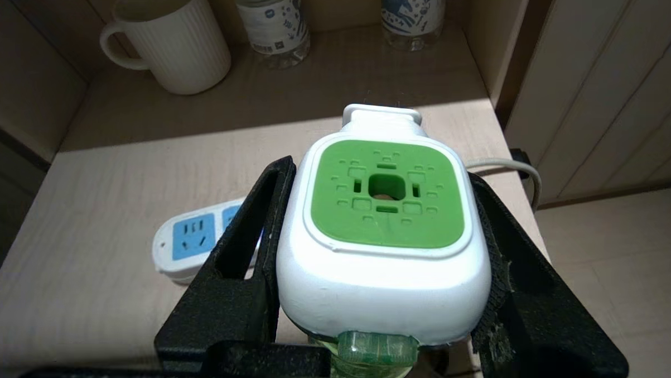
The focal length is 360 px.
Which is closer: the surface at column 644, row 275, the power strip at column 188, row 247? The power strip at column 188, row 247
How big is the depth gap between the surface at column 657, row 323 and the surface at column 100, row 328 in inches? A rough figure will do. 25 inches
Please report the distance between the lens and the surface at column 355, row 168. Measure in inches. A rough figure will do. 4 inches
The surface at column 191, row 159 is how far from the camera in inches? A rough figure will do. 14 inches
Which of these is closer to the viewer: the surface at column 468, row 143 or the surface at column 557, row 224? The surface at column 468, row 143
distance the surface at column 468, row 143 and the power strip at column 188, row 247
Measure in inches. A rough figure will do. 10 inches
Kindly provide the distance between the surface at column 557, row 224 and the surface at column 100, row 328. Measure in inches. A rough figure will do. 48 inches
